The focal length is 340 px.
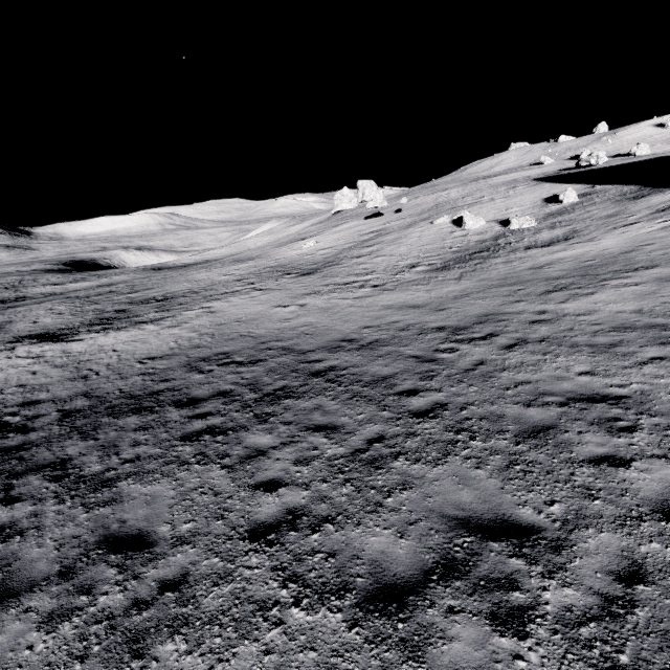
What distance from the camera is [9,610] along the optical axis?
4781 mm

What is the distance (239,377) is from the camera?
11742mm

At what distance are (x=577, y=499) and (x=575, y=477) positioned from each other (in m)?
0.46

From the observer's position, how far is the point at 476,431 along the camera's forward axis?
6691 mm

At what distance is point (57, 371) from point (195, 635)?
1698cm

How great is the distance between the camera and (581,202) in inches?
953

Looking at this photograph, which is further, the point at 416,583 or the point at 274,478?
the point at 274,478

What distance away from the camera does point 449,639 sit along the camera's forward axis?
142 inches

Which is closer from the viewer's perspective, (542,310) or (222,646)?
(222,646)

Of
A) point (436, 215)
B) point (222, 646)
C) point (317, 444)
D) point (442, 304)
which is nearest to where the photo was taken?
point (222, 646)

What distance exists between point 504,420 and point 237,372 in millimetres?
8870

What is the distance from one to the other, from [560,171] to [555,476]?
45.9 meters

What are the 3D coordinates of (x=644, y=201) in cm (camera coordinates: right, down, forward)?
(1866, -805, 2020)

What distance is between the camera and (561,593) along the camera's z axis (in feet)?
12.6

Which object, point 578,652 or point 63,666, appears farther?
point 63,666

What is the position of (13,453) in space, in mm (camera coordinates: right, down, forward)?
(-8829, 3259, 9188)

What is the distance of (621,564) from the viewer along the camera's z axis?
398cm

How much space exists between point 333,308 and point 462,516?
1407cm

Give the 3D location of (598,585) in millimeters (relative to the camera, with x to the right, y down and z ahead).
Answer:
(3004, 2861, 3822)

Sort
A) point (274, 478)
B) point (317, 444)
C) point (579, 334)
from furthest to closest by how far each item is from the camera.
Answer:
point (579, 334), point (317, 444), point (274, 478)

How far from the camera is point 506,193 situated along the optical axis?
3603 cm

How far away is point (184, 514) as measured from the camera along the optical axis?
19.7ft

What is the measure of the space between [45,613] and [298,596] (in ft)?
11.9
